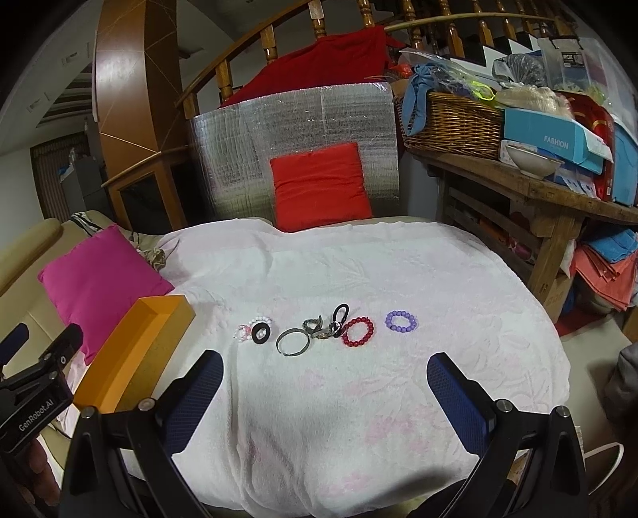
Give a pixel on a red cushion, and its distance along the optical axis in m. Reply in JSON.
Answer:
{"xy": [319, 187], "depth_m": 0.992}

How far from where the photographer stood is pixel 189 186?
1062mm

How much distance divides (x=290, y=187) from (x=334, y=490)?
3.461 ft

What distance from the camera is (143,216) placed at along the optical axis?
3.220 feet

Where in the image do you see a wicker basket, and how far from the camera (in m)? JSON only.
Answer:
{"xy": [451, 120], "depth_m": 0.591}

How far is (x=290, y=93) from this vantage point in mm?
871

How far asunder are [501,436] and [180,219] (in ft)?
4.136

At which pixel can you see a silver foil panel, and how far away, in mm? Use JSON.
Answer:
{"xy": [295, 120], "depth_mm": 957}

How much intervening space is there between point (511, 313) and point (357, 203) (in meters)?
0.750

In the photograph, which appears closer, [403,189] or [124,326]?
[124,326]

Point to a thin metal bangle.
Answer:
(292, 341)

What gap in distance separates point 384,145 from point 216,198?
90.4 centimetres

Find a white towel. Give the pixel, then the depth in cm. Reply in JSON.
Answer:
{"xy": [359, 271], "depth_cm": 60.2}

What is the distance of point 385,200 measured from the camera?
1185 millimetres

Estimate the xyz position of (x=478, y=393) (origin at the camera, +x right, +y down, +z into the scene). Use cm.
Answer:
(5.6, 4.1, 6.9)

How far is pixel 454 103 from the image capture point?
0.547 meters

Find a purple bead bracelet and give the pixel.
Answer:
[402, 321]

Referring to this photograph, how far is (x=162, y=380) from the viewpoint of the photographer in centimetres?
39.1

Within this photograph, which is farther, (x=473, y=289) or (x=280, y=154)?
(x=280, y=154)

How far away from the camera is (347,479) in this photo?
23.9 centimetres

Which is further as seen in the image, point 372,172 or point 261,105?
point 372,172

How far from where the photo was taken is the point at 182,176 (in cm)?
99.9

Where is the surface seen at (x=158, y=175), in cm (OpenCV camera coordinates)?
(-75.4, -48.4, 86.3)
